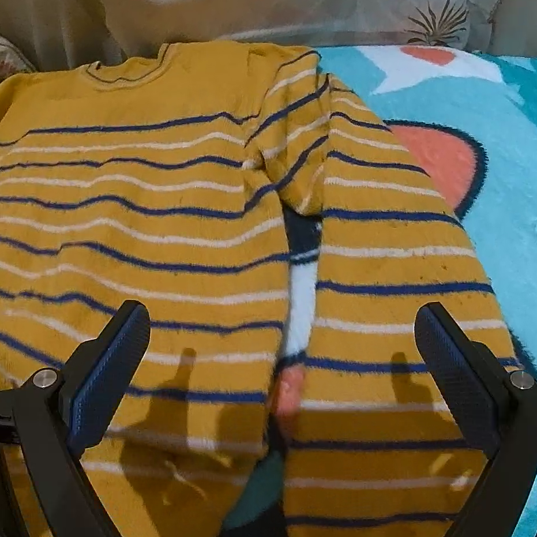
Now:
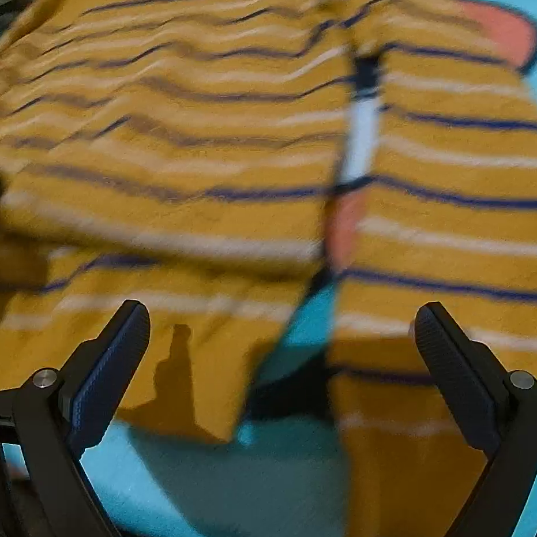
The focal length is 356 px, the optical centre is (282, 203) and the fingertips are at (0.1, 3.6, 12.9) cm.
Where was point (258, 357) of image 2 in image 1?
[222, 514]
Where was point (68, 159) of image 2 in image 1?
[24, 324]
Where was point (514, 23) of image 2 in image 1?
[452, 147]
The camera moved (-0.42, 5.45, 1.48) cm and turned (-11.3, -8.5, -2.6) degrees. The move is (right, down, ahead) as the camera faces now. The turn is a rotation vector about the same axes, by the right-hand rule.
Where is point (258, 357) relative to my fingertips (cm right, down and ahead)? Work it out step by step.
Same point in image 1: (222, 514)
Lens distortion: too large to triangulate
Estimated depth ≈ 13.6 cm
Right of the camera ≈ -1.0 cm
Down from the camera ≈ 6.3 cm
Offset = (right, down, depth) − fingertips = (-1.0, 6.3, 13.6) − (0.1, 3.6, 12.9) = (-1.1, 2.7, 0.7) cm
If I closed now, would that point be between the fingertips? no
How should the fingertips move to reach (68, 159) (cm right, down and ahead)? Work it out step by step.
Same point in image 1: (24, 324)
Lens distortion: too large to triangulate
Estimated depth ≈ 16.6 cm
Right of the camera ≈ -11.5 cm
Down from the camera ≈ -2.4 cm
Offset = (right, down, depth) − fingertips = (-11.5, -2.4, 16.6) − (0.1, 3.6, 12.9) = (-11.6, -6.0, 3.7) cm
If I closed now, would that point be between the fingertips? no
